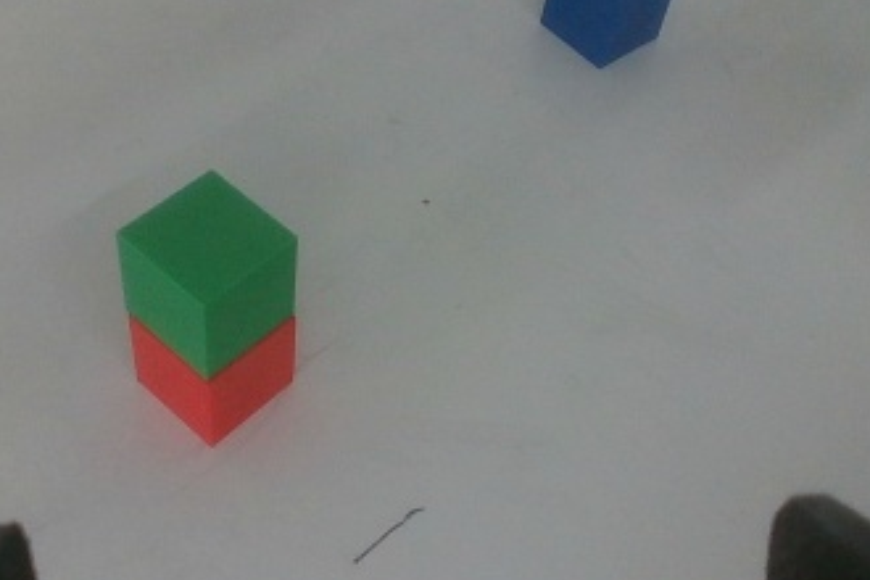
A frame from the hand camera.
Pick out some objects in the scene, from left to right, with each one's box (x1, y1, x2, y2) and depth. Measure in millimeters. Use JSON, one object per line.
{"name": "green cube", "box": [116, 171, 298, 377], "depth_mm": 453}
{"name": "red cube", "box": [129, 316, 295, 446], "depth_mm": 504}

